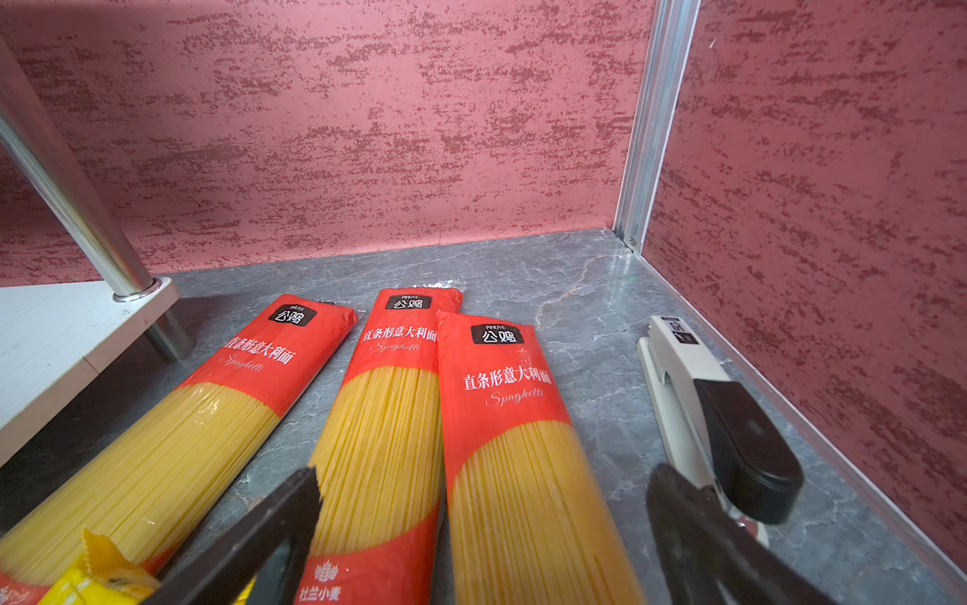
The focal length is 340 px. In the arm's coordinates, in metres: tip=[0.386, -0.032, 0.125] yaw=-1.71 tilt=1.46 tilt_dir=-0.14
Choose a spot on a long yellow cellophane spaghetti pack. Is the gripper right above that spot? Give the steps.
Long yellow cellophane spaghetti pack: at (146, 490)
Where the gripper would land: below the image
Gap right in the image ≈ -0.190 m
Gap up in the image ≈ 0.055 m
Image right, in the arm's axes = (cos(yaw), sin(yaw)) = (cos(-1.71), sin(-1.71)) = (-0.139, -0.990)
Image up, in the arm's axes = (-sin(yaw), cos(yaw)) = (0.990, -0.139)
Move = gap right × image right + gap up × image up = -0.190 × (-0.139, -0.990) + 0.055 × (0.990, -0.139) = (0.081, 0.180) m
Goal = tip + move = (0.386, -0.032) + (0.081, 0.180) = (0.467, 0.148) m
Length of the move = √(0.081² + 0.180²) = 0.197 m
Lined up (within 0.02 m)? 0.197 ≥ 0.02, so no
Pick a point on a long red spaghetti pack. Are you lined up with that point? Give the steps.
Long red spaghetti pack: at (377, 457)
Where the gripper would land: below the image
Gap right in the image ≈ -0.062 m
Gap up in the image ≈ 0.067 m
Image right, in the arm's axes = (cos(yaw), sin(yaw)) = (cos(-1.71), sin(-1.71)) = (-0.139, -0.990)
Image up, in the arm's axes = (-sin(yaw), cos(yaw)) = (0.990, -0.139)
Move = gap right × image right + gap up × image up = -0.062 × (-0.139, -0.990) + 0.067 × (0.990, -0.139) = (0.075, 0.052) m
Goal = tip + move = (0.386, -0.032) + (0.075, 0.052) = (0.461, 0.020) m
Length of the move = √(0.075² + 0.052²) = 0.091 m
Lined up (within 0.02 m)? 0.091 ≥ 0.02, so no
